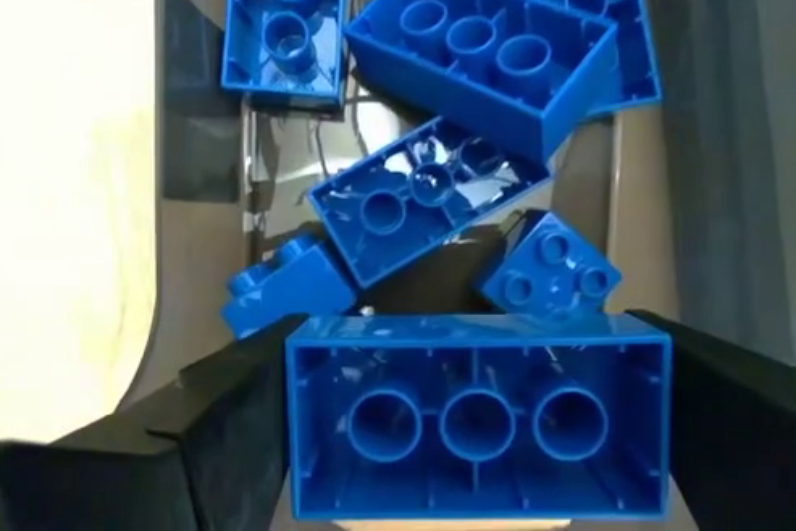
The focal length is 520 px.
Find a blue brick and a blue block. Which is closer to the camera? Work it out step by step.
Blue brick: pixel (406, 199), depth: about 14.8 cm
Blue block: pixel (473, 417), depth: about 8.8 cm
Comparison: 8.8 < 14.8
Closer to the camera: blue block
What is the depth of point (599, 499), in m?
0.084
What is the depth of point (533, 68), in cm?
12.4
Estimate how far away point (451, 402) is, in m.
0.082
